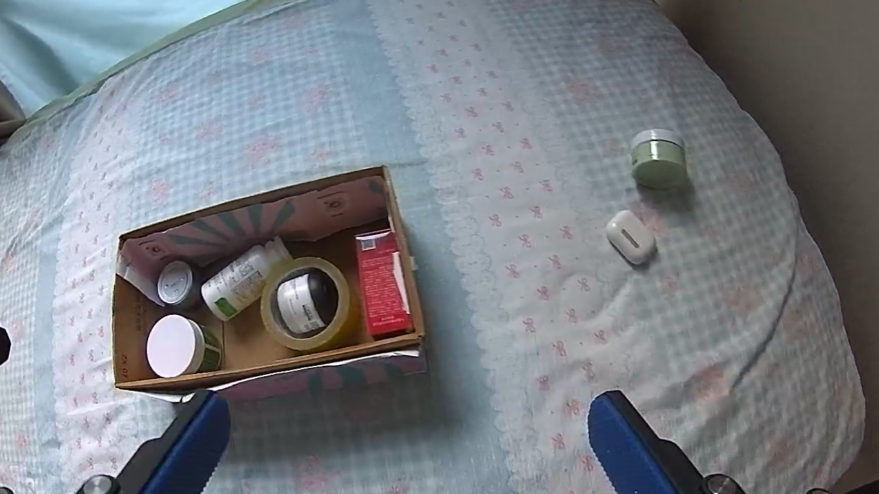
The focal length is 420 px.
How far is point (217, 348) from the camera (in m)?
0.430
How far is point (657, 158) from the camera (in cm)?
39.1
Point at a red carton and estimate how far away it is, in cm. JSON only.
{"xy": [377, 249], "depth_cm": 41.8}
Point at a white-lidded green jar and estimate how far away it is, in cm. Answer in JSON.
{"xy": [656, 150], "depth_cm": 39.3}
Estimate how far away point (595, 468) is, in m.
0.352
